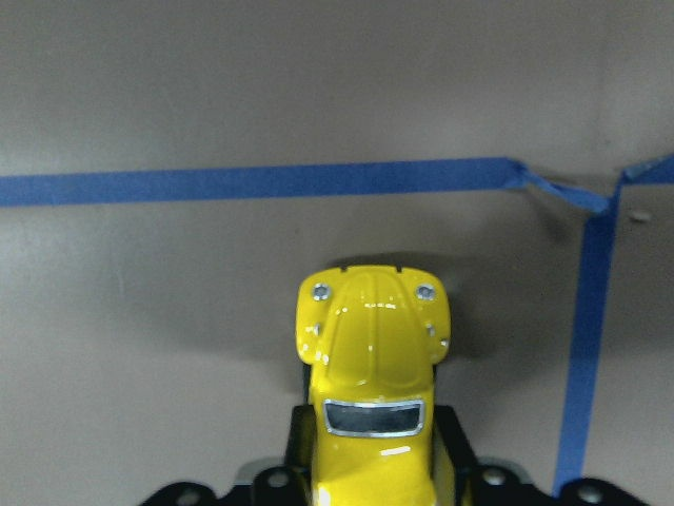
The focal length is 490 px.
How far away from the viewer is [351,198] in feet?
0.514

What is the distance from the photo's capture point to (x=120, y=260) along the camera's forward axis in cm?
16.6

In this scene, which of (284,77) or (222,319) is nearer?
(284,77)

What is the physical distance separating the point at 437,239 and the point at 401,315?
3.0cm

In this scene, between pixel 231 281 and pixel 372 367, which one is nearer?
pixel 372 367

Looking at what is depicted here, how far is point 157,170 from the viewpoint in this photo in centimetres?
15.6

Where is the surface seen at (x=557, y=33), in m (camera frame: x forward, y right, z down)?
(0.140, 0.062, -0.063)

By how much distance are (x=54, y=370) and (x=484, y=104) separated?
17.7cm

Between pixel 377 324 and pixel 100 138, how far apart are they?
0.104m

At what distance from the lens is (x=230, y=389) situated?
0.181 metres

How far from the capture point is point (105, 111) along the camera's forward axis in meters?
0.150

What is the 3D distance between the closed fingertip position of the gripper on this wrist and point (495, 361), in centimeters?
4.9

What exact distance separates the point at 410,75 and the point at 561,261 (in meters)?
0.078

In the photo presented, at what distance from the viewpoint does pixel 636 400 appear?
0.581 feet

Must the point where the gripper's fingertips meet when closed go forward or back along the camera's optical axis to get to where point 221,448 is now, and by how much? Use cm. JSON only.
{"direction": "forward", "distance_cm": 2.9}

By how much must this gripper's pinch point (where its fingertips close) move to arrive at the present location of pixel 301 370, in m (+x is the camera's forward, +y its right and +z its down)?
(0.017, -0.026, -0.016)

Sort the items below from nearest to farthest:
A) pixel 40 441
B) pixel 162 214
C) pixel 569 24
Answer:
pixel 569 24
pixel 162 214
pixel 40 441

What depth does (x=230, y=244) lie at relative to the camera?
0.163m

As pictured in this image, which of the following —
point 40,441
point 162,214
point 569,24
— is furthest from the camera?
point 40,441

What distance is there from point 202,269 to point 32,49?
0.274 ft

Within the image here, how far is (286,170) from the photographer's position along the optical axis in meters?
0.154

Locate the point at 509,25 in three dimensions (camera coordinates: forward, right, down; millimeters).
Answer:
(140, 48, -65)

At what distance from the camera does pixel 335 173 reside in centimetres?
15.4

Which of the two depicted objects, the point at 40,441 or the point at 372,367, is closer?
the point at 372,367

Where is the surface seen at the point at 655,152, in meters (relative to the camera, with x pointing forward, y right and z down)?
(0.150, 0.097, -0.031)

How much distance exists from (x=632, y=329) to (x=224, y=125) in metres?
0.153

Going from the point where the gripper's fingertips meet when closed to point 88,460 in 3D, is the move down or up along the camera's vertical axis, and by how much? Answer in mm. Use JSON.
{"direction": "down", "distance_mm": 24}
